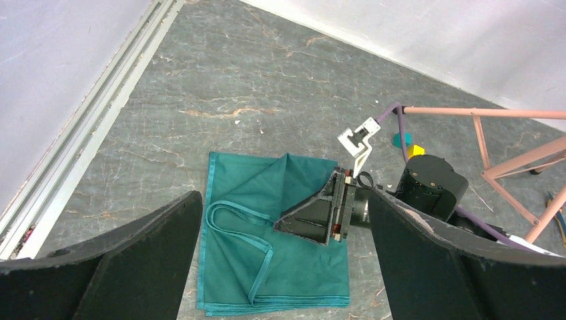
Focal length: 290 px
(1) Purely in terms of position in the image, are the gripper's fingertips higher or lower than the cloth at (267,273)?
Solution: higher
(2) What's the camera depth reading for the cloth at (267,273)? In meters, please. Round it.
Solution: 0.43 m
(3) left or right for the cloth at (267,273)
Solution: left
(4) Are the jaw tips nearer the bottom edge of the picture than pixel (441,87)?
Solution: yes
